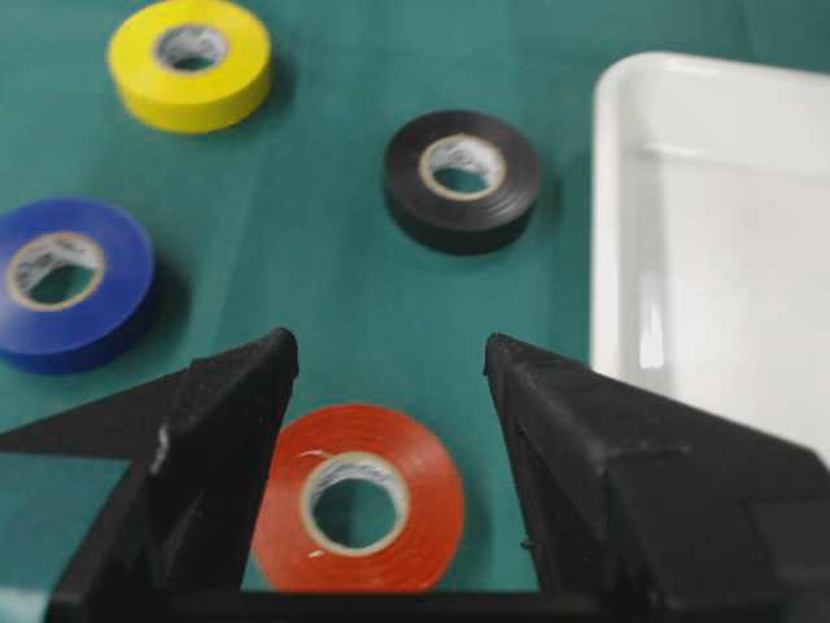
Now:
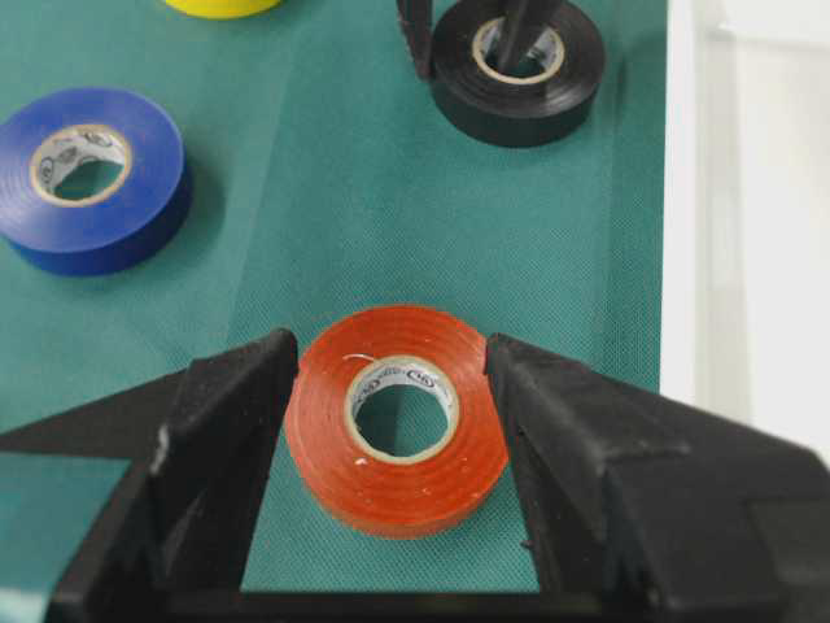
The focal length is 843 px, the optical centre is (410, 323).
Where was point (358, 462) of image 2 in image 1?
[314, 555]
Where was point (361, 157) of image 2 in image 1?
[319, 264]
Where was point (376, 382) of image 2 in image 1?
[331, 477]
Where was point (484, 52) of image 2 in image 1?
[433, 168]
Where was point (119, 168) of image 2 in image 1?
[92, 273]
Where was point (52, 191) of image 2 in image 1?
[27, 295]
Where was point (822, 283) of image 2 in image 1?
[741, 382]
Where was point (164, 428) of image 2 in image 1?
on the gripper
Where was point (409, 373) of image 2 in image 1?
[362, 468]
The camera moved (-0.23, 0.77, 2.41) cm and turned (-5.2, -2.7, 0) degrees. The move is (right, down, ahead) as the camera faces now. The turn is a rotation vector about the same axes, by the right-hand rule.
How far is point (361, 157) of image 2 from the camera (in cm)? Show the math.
Match in image 1: (319, 264)
Lens distortion: small
Without the rotation = (319, 264) rotated by (5.2, 2.7, 0) degrees = (358, 187)
Parallax in y = 187 - 157 = 30 px
Pixels from centre = 187 - 323 = -136 px
Depth = (focal length × move down - pixels from centre × move ahead) / parallax = (843 × 0.77 - (-136) × 2.41) / 30 = (649.11 - (-327.76)) / 30 = 976.87 / 30 = 32.6 cm
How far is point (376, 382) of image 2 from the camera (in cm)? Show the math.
Match in image 1: (331, 477)
Lens distortion: small
Without the rotation = (331, 477) rotated by (5.2, 2.7, 0) degrees = (372, 399)
Parallax in y = 399 - 382 = 17 px
Pixels from centre = 399 - 323 = 76 px
Depth = (focal length × move down - pixels from centre × move ahead) / parallax = (843 × 0.77 - 76 × 2.41) / 17 = (649.11 - 183.16) / 17 = 465.95 / 17 = 27.4 cm
